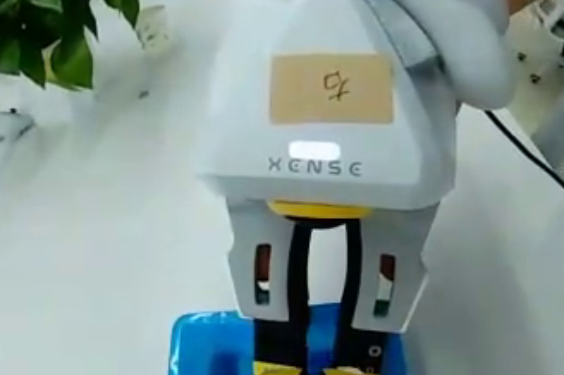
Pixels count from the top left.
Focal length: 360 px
### what length is the tan label at [343, 88]
Report lengths in inches.
1.0

### Now determine: the tan label at [343, 88] or the blue container at [212, 343], which is farther from the camera?
blue container

